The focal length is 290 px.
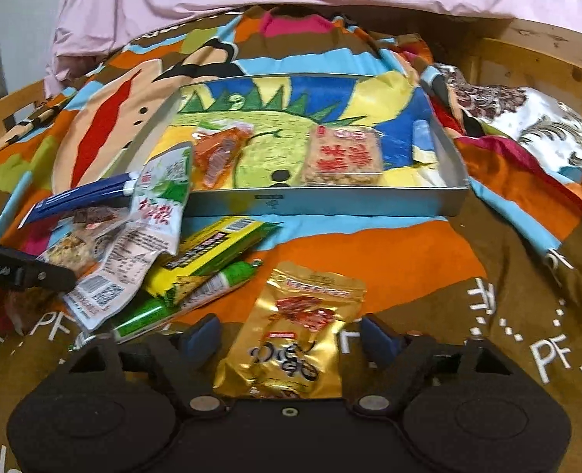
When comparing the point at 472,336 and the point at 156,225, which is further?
the point at 156,225

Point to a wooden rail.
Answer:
(537, 62)

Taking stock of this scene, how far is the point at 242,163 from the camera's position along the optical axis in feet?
0.99

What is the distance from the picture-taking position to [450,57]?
548mm

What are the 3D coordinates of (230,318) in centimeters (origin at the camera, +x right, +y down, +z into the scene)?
(-3.7, 5.0, 17.0)

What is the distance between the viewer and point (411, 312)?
0.15 metres

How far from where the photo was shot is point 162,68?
40.2 cm

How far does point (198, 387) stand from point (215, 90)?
0.43 meters

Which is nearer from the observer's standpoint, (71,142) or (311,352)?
(311,352)

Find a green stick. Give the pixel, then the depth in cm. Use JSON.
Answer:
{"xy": [188, 302], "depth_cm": 17.2}

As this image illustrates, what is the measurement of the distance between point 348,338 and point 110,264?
17.6 cm

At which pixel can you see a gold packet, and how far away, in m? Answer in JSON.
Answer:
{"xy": [298, 332], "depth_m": 0.146}

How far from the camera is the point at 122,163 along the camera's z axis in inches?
11.32

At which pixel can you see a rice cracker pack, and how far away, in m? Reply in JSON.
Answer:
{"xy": [343, 160], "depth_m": 0.253}

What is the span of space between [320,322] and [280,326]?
22 mm

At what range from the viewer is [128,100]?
0.38 metres

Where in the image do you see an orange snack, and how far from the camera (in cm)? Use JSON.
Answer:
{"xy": [219, 158], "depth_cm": 27.8}

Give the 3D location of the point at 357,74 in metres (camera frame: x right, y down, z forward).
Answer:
(0.096, -0.237, 0.365)

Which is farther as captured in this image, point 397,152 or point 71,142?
point 71,142

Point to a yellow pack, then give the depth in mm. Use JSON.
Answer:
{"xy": [209, 254], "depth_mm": 181}

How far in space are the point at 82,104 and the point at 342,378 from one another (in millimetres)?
525

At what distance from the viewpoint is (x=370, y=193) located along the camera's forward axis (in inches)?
8.50

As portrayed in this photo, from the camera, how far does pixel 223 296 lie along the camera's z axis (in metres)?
0.19
